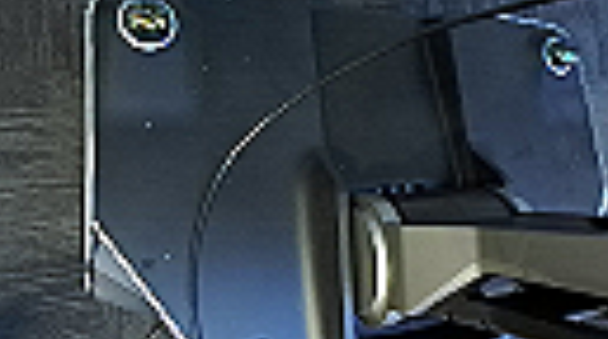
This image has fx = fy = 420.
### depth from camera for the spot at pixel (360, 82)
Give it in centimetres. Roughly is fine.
The depth is 53 cm.

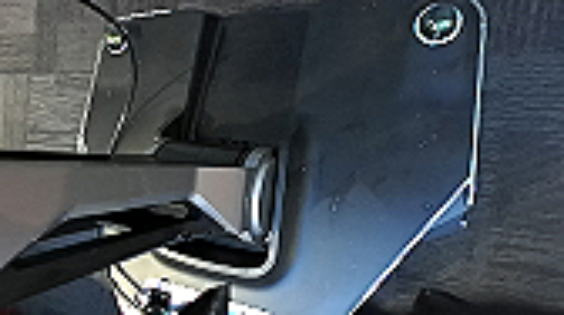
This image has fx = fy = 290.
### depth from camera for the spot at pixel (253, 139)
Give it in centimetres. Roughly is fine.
The depth is 47 cm.

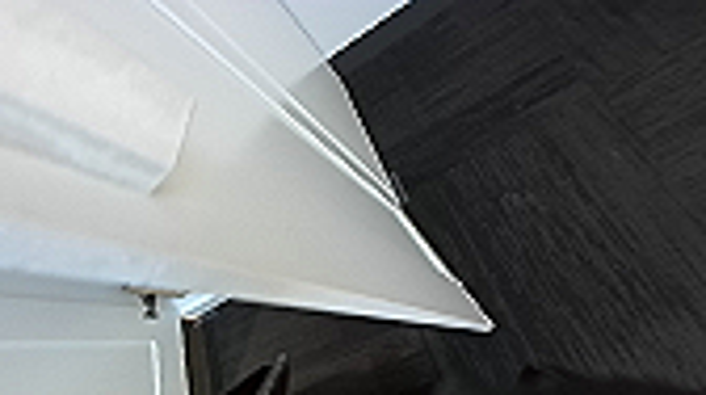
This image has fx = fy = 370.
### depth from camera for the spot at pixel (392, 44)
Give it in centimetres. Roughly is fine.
The depth is 126 cm.

